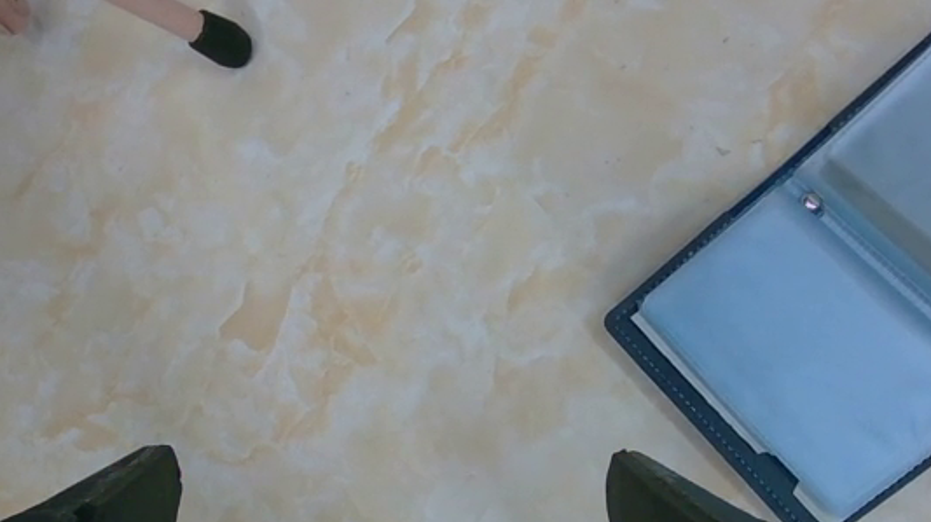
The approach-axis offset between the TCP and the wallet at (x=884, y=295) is 0.092 meters.
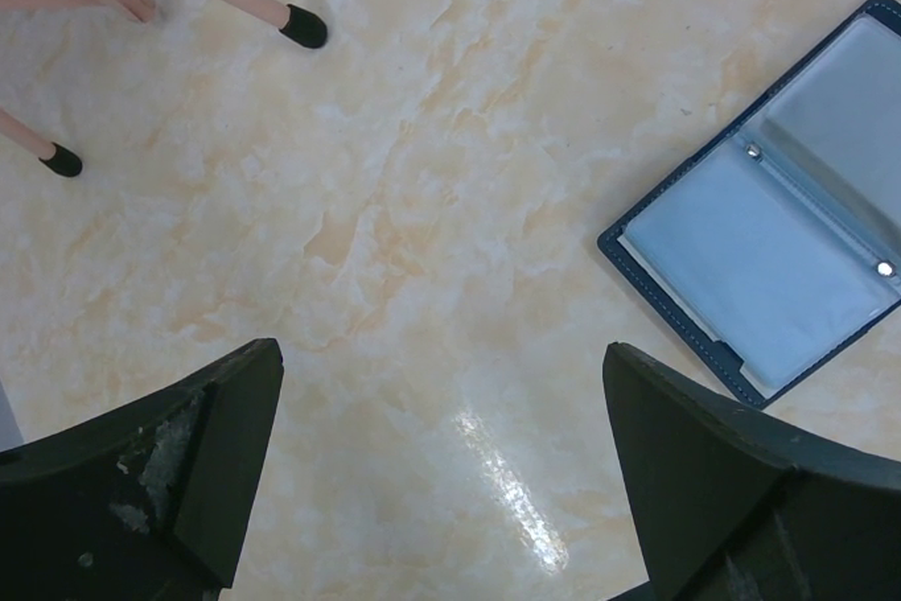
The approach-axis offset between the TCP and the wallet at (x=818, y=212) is 0.095 meters.
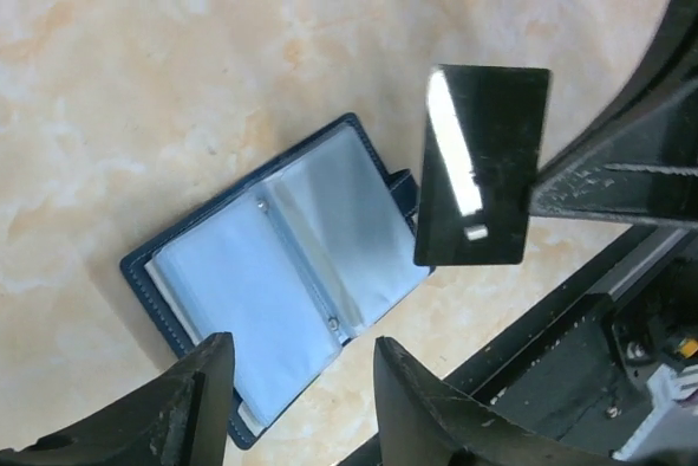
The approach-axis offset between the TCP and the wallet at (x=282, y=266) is 0.085 meters.
